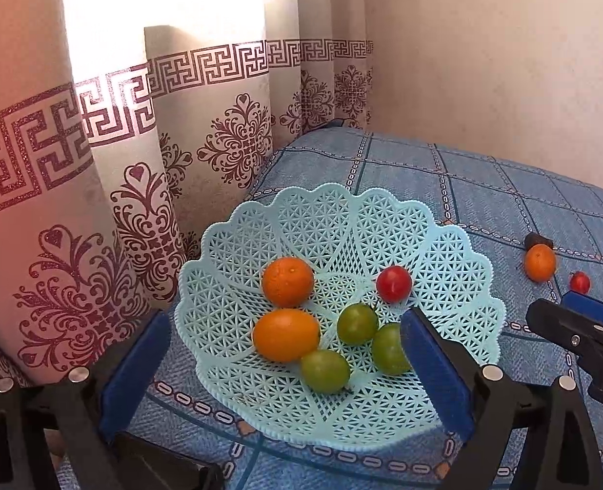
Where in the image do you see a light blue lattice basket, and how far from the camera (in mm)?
[456, 251], 215 mm

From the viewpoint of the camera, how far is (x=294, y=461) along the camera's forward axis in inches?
5.53

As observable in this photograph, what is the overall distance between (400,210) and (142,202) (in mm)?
211

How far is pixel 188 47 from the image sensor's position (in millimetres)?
283

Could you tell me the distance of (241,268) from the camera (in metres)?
0.229

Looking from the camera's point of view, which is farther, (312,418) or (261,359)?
(261,359)

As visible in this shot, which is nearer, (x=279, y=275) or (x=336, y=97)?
(x=279, y=275)

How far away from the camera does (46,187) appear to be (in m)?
0.107

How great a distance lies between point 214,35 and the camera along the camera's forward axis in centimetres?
28.5

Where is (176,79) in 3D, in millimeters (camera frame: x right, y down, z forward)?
(-150, -200, 301)

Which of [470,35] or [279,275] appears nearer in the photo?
[279,275]

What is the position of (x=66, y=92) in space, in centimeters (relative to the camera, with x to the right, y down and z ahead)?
(-11.4, -7.3, 9.9)

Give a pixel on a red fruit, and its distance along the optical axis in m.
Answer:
(393, 282), 0.220 m

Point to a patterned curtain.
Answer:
[91,202]

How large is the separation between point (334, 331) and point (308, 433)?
93 millimetres

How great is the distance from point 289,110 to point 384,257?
344 millimetres

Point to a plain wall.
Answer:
(505, 31)

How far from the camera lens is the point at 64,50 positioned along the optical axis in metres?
0.088

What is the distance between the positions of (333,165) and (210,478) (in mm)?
384

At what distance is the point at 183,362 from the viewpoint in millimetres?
187

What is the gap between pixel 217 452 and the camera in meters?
0.143
